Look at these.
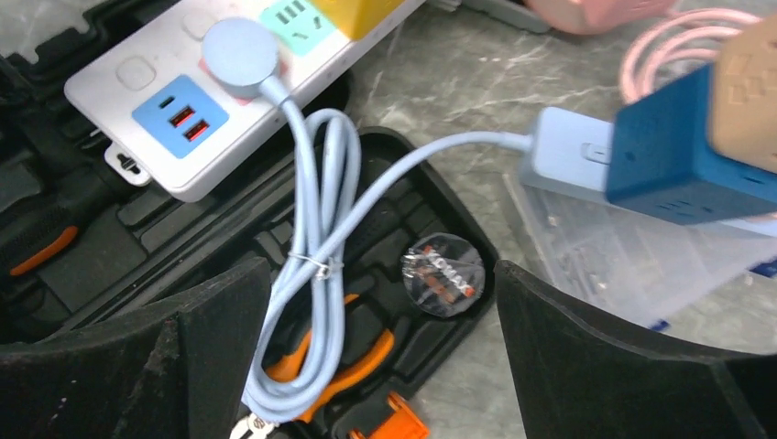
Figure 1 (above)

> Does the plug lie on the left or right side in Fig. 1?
right
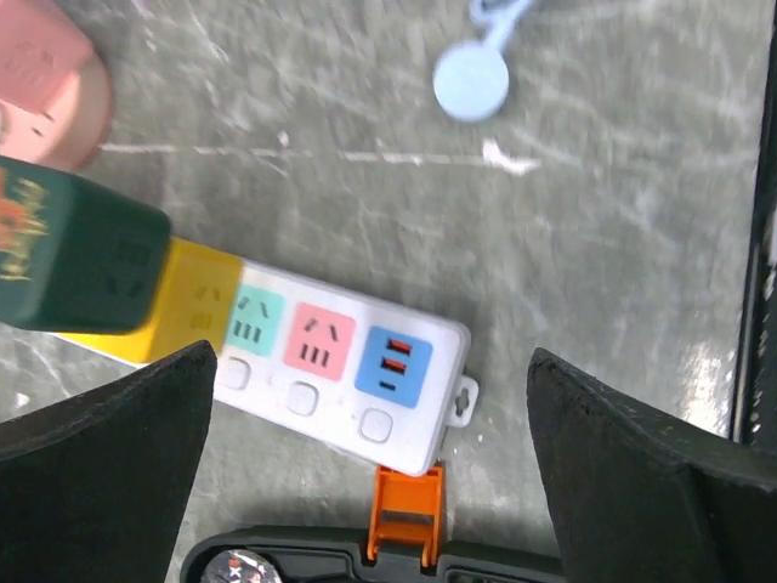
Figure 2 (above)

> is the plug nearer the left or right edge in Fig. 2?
left
